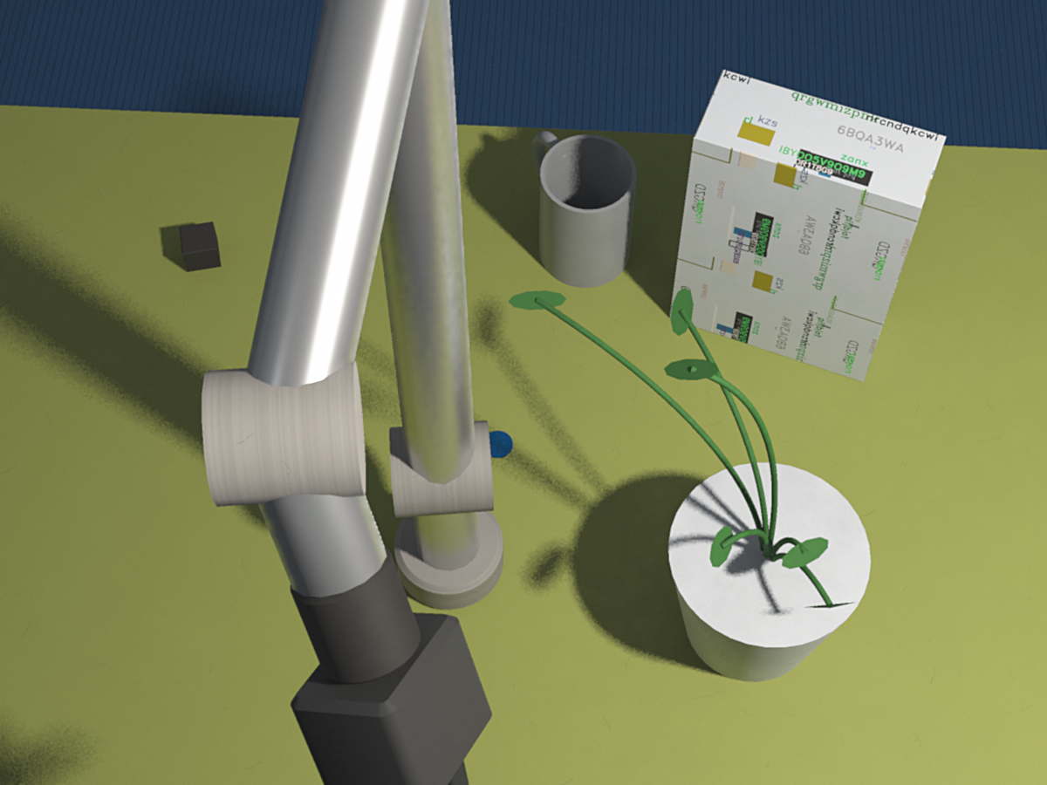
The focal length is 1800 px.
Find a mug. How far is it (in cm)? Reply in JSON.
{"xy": [590, 185], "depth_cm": 138.4}
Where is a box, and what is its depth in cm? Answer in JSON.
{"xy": [799, 221], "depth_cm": 120.8}
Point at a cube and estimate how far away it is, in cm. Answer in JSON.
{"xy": [200, 246], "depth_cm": 137.5}
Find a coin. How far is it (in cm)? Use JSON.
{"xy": [500, 444], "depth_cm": 131.9}
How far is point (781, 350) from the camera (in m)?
1.351
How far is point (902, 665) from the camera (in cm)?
123.8
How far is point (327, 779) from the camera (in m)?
0.820
